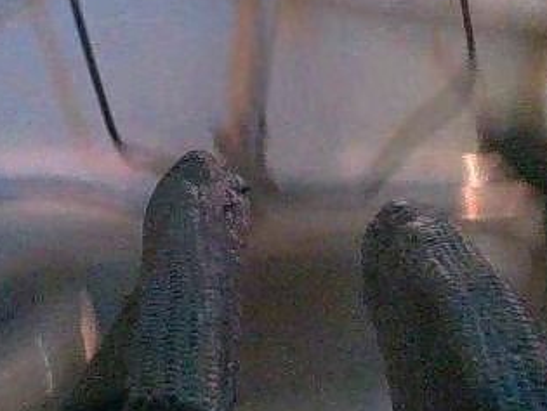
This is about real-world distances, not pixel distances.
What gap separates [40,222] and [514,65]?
1.731 ft

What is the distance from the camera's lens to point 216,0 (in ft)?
1.925

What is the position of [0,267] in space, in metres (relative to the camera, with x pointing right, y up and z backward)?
(-0.173, -0.040, -0.439)

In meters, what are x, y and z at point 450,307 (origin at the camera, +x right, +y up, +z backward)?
(0.018, -0.011, -0.074)

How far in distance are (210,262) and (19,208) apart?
50.6 centimetres

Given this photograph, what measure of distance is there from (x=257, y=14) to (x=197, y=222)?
509 mm

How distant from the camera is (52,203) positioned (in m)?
0.558

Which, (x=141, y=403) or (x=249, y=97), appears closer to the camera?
(x=141, y=403)

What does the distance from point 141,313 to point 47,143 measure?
1.701ft

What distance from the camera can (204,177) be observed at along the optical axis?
9.8cm

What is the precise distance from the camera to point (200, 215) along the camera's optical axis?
0.290 feet

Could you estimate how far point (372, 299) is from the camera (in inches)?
4.01

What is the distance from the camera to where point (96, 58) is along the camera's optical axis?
1.811 ft

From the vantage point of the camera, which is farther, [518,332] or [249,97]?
[249,97]

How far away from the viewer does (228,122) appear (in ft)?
2.037

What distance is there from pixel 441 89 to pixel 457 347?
69.0 centimetres

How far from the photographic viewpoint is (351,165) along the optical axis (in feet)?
2.299

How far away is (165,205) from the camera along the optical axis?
0.091 m

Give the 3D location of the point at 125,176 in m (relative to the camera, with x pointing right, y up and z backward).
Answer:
(-0.124, 0.024, -0.585)
